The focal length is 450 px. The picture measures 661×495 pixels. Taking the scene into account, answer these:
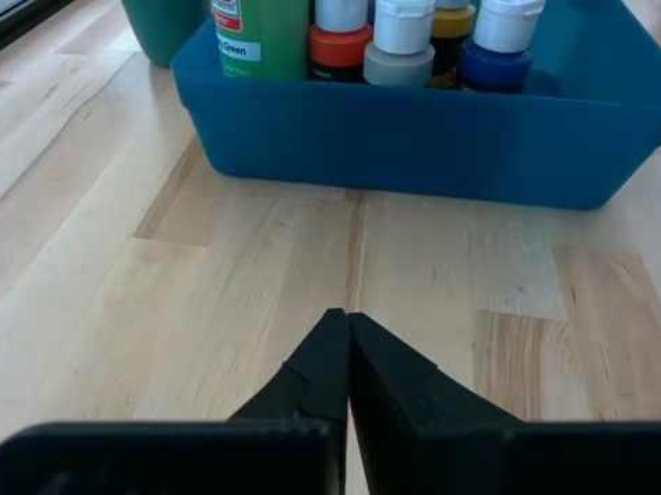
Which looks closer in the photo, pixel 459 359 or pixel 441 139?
pixel 459 359

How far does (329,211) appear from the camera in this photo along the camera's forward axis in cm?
25.4

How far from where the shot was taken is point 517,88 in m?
0.224

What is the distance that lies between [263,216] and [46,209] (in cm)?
12.9

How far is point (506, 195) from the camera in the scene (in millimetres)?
254

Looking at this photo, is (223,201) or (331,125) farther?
(223,201)

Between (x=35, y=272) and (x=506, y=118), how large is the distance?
0.245 m

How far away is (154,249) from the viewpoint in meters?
0.231

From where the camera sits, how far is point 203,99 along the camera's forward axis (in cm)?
22.7

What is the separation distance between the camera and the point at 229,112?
0.230m

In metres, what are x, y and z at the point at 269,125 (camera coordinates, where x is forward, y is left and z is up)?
(0.234, 0.033, 0.064)

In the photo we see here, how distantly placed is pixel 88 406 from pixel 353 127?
175mm

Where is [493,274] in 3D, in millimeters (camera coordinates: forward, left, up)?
(224, -80, -13)

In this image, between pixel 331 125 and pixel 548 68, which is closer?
pixel 331 125

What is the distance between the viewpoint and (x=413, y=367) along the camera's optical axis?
0.075 m

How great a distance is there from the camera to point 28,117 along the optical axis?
12.48 inches

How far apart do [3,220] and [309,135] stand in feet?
0.597

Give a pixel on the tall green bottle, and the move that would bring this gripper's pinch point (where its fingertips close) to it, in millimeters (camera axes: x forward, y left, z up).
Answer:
[260,35], offset (102, 37, 122)
